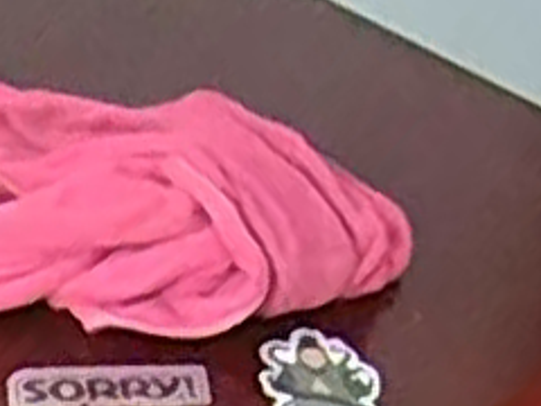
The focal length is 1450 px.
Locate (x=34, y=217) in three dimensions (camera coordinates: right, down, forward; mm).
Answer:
(-91, 6, 553)

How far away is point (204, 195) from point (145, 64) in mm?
391

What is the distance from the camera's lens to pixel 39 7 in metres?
0.981

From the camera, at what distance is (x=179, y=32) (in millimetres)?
924

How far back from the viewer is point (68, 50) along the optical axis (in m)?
0.974

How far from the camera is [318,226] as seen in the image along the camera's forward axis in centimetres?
57.1

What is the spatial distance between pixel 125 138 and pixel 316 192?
79 mm

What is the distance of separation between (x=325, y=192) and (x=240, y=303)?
6.5 cm

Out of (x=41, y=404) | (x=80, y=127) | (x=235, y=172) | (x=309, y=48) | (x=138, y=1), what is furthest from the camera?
(x=138, y=1)

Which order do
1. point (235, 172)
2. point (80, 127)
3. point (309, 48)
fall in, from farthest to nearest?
point (309, 48)
point (80, 127)
point (235, 172)

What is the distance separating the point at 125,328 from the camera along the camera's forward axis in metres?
0.544

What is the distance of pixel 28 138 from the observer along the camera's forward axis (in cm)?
63.7

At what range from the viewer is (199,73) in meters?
0.897

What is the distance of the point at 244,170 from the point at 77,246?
0.072 meters

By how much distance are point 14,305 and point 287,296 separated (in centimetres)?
10.6

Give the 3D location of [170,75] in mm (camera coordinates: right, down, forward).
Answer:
(-63, -81, 915)

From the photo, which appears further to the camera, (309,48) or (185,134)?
(309,48)

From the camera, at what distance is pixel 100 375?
0.524m

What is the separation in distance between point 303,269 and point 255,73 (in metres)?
0.317

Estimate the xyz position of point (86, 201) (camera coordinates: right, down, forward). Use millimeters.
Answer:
(-72, 0, 561)

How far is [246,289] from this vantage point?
54.3 centimetres

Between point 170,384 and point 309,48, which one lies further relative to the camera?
point 309,48
